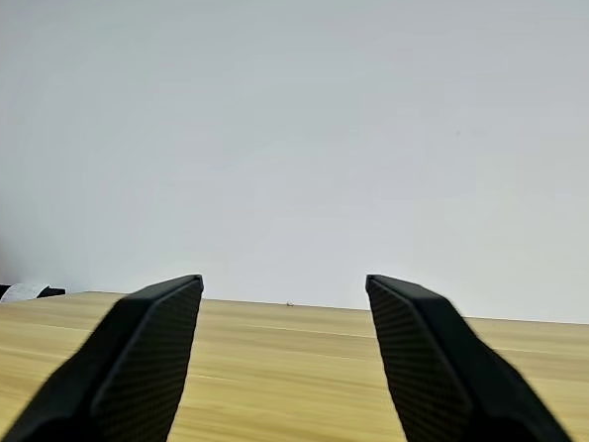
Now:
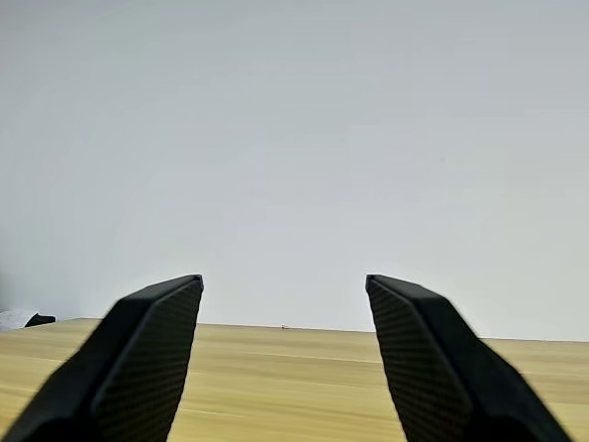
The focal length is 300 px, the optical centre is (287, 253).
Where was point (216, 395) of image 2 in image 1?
[217, 363]
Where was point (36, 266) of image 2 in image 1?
[45, 240]
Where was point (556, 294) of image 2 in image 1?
[563, 277]
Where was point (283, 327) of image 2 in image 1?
[288, 304]
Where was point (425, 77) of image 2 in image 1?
[438, 49]
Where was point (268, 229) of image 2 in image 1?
[273, 206]
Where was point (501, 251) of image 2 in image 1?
[509, 231]
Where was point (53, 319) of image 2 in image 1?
[63, 292]
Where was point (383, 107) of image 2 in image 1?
[394, 80]
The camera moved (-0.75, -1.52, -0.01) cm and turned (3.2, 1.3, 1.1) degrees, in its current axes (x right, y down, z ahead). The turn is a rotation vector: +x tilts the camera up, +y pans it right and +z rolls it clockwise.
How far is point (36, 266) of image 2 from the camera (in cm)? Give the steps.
Match in image 1: (45, 240)
Lens distortion: small
Corrected for the turn = (45, 240) rotated by (-3.2, -1.3, -1.1) degrees = (34, 261)
Parallax in y = 261 − 266 = -5 px, too small to triangulate
Depth ≈ 101.2 cm
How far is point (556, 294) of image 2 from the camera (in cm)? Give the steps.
Match in image 1: (563, 277)
Lens distortion: small
Corrected for the turn = (563, 277) rotated by (-3.2, -1.3, -1.1) degrees = (553, 288)
Parallax in y = 288 − 294 = -6 px, too small to triangulate
Depth ≈ 67.9 cm
